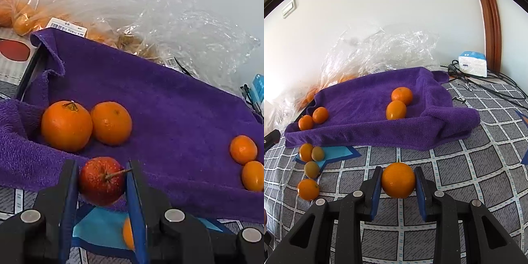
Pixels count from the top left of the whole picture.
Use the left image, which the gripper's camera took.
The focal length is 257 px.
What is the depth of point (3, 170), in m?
0.17
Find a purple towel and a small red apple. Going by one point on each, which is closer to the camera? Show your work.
Purple towel: at (171, 104), depth ≈ 34.7 cm
Small red apple: at (100, 181), depth ≈ 11.0 cm
Comparison: 11.0 < 34.7
Closer: small red apple
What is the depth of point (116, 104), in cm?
23.9
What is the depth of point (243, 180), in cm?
26.0
